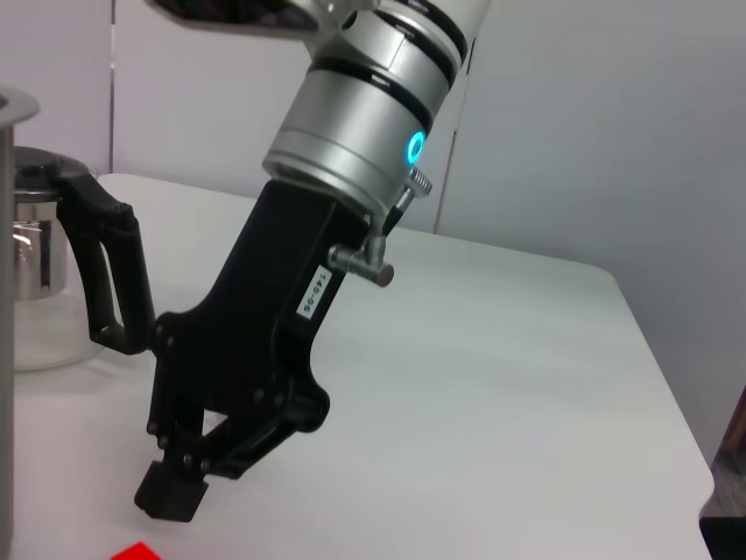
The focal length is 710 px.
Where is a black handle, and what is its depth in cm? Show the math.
Pixel: (94, 218)
Opposite edges: (85, 175), (134, 353)
Size in the image = √((134 - 85)² + (353 - 175)²) = 185 px
Actual size ≈ 10.9 cm
Distance from the camera = focal length · actual size / size in the image = 710 · 10.9 / 185 = 41.8 cm
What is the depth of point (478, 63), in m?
0.768
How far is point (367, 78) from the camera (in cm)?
28.3
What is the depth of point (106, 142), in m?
0.831
